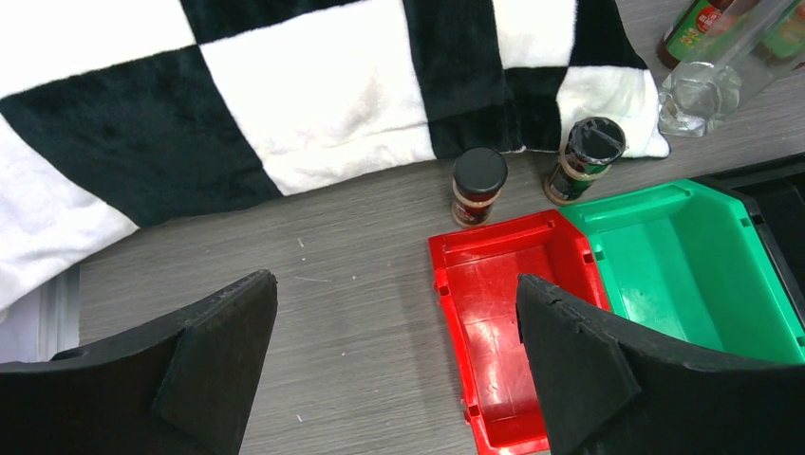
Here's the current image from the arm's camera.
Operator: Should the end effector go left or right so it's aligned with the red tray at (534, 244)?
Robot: Right.
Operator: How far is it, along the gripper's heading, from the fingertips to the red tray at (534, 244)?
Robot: 15.3 cm.
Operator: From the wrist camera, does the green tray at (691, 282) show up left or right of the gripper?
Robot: Right.
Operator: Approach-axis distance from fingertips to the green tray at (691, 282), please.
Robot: 11.9 cm.
